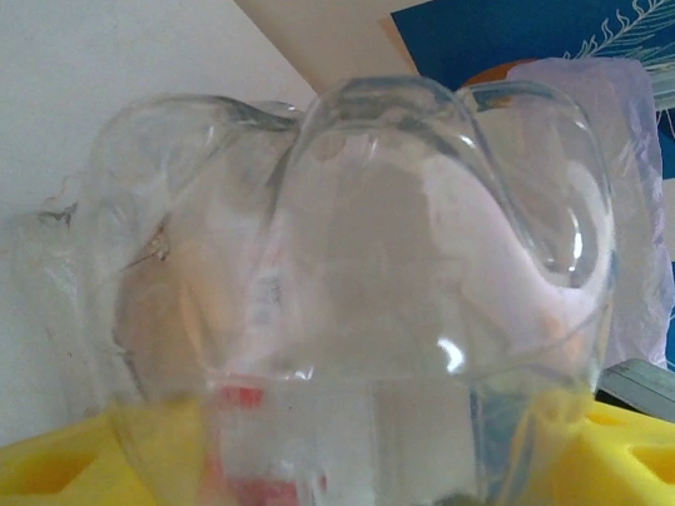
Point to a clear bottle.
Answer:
(357, 313)

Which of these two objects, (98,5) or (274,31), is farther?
(274,31)

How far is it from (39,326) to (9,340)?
1.6cm

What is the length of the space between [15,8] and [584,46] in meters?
0.576

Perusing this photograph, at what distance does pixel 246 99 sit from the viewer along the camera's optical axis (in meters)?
0.460

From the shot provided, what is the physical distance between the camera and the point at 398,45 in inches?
22.21

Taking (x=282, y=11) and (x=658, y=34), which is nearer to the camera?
(x=282, y=11)

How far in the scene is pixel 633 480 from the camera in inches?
2.40

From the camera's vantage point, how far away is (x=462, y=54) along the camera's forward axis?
58.4cm

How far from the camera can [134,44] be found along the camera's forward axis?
0.335 metres

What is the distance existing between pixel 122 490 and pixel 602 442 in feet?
0.222

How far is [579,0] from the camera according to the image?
496 millimetres

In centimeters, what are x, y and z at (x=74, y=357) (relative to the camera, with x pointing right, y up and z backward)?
(-13.9, -5.5, -26.7)

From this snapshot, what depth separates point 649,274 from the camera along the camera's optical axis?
264 mm

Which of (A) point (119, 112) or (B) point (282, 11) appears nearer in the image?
(A) point (119, 112)

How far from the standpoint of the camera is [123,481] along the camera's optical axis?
70 millimetres

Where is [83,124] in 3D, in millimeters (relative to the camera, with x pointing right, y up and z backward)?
(-148, 75, -289)
